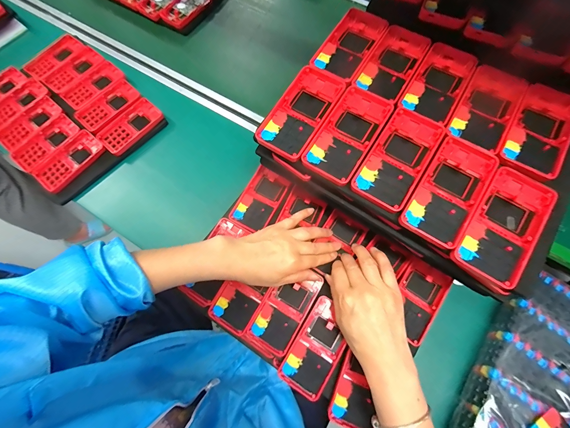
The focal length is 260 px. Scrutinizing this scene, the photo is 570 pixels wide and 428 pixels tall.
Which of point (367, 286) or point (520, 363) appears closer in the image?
point (367, 286)

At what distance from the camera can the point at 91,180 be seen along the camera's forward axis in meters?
0.505

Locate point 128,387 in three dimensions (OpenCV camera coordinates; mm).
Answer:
(-185, 205, 312)

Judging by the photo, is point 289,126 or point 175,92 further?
point 175,92

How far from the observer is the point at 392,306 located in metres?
0.314

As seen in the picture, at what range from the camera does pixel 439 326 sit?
0.433 metres

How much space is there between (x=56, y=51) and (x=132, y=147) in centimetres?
32.8

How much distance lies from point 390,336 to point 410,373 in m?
0.040

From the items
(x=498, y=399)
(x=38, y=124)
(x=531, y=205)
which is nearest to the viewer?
(x=531, y=205)

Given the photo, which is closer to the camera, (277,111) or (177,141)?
(277,111)

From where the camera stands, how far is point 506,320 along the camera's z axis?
1.266 feet

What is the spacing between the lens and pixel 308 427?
0.560 meters

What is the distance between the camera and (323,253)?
0.389 meters

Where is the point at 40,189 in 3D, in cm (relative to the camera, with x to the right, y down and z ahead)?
(-89.7, -9.1, 97.0)

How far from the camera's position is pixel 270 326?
1.238 ft

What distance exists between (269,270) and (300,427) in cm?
35.3

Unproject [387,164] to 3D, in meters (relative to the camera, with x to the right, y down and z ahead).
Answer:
(0.118, -0.057, 0.306)

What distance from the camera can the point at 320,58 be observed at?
1.183 feet

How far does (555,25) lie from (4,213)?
1503mm

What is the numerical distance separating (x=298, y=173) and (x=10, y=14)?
84.9cm

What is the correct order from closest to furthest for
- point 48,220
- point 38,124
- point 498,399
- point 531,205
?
point 531,205
point 498,399
point 38,124
point 48,220

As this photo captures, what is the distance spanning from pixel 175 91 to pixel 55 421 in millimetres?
557

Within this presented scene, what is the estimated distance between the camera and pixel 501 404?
1.112ft
